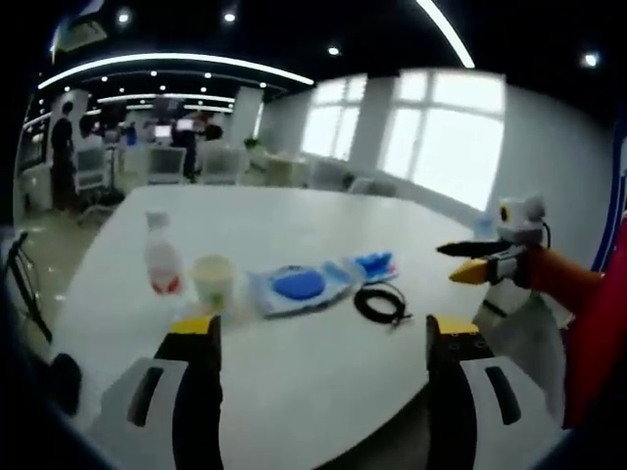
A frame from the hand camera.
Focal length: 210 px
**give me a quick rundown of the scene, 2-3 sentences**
A fisheye view over a big white table with a bottle, a cup, a blue and white packet and a black coil on it. Behind it is an office-like room with chairs, screens and bright windows under a dark ceiling with strip lights. Someone in a red sleeve is holding another yellow-tipped gripper at the right.

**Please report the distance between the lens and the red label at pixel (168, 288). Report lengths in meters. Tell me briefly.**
Looks like 0.213 m.

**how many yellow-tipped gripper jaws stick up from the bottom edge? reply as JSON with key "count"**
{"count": 2}

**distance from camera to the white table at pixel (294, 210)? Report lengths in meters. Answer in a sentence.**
The camera is 0.885 m from the white table at pixel (294, 210).

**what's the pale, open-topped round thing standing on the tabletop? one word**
Cup

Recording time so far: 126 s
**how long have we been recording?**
126 seconds

